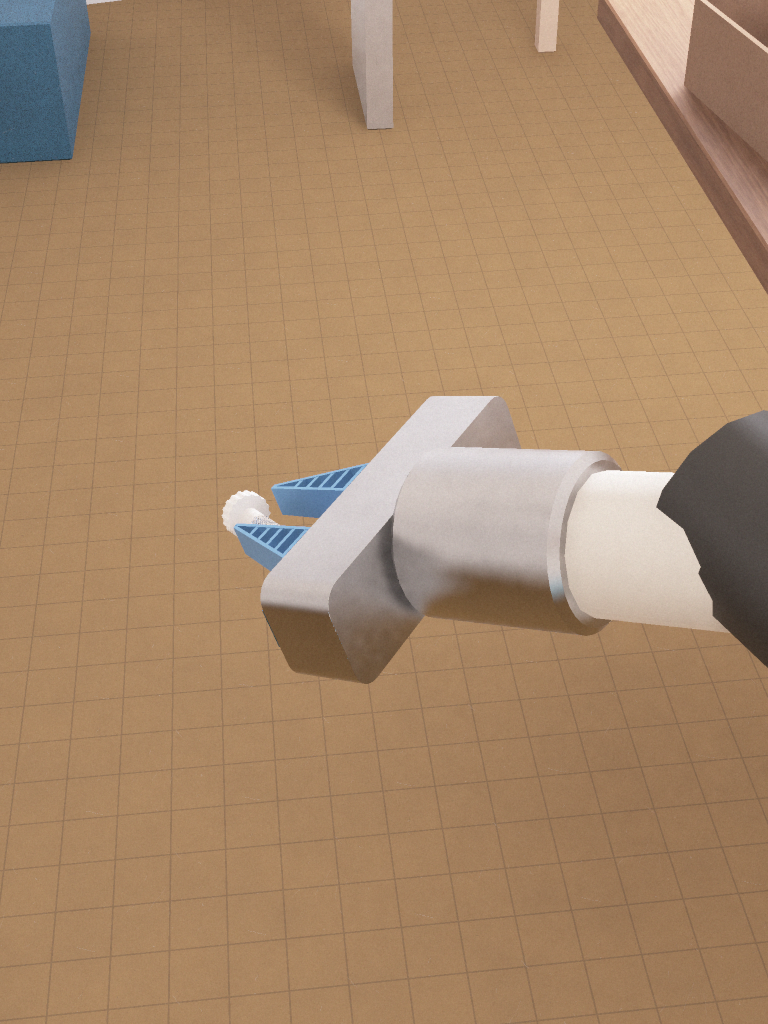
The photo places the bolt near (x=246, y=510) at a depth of 1.9 feet.
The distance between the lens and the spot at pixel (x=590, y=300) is 7.2 feet.
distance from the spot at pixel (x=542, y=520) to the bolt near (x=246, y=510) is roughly 0.5 feet
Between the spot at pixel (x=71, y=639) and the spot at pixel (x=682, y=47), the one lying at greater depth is the spot at pixel (x=71, y=639).
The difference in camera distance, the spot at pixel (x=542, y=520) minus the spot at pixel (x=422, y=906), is -2.9 feet.
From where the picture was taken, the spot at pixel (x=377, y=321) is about 7.0 feet away.
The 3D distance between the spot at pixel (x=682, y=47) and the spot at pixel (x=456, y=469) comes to 2.9 feet.
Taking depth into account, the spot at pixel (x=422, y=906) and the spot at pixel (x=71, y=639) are 1.8 feet apart.
